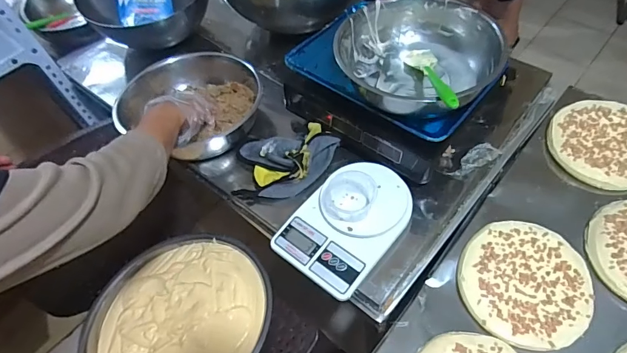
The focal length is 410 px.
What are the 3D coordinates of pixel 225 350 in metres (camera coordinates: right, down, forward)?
(-0.164, 0.332, 0.788)

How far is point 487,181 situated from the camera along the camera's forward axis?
27.65 inches

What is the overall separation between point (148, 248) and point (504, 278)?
0.769 metres

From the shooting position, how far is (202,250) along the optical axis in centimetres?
93.2

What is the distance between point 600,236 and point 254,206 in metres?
0.580

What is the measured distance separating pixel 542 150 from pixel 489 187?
0.146 meters

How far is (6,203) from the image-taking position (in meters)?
0.384

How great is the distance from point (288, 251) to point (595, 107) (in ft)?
2.177

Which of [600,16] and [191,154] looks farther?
[600,16]

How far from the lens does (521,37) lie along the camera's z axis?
1.978 metres

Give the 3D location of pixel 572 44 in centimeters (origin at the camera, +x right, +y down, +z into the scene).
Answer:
(125.6, -63.7, 188.7)

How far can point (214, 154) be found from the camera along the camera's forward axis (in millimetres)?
772

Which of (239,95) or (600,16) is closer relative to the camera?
(239,95)

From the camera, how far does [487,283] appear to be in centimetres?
61.0

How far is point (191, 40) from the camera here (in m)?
0.992

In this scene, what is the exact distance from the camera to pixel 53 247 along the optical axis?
1.399 ft

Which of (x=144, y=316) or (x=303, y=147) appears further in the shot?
(x=144, y=316)

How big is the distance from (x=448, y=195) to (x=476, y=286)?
166 mm

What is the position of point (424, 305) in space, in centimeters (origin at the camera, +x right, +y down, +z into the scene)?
(17.6, 20.2, 62.2)

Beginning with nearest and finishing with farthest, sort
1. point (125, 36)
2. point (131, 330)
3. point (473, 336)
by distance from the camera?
1. point (473, 336)
2. point (131, 330)
3. point (125, 36)

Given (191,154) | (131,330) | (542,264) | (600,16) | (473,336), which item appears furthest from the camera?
(600,16)

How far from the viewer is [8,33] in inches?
39.06

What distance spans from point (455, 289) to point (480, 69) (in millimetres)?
355
